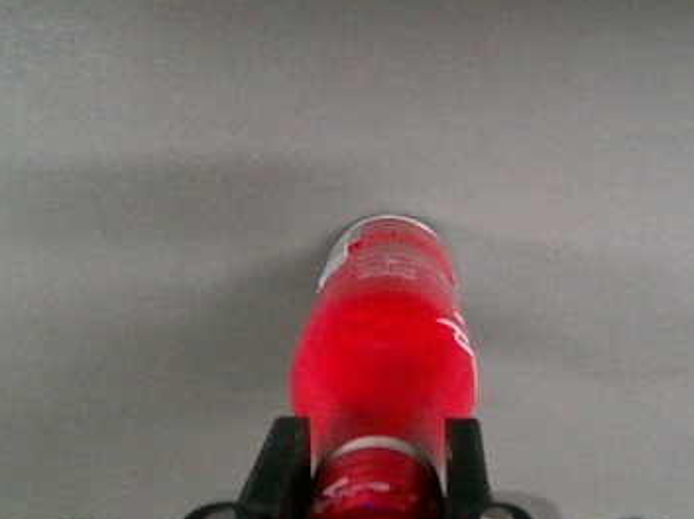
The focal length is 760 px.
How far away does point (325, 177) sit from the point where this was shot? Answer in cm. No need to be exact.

29

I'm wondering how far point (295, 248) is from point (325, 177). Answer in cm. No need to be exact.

3

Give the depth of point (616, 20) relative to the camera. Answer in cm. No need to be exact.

27

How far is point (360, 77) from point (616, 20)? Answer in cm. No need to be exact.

10

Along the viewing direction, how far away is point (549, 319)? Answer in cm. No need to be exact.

30

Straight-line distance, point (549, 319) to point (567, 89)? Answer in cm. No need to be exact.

9

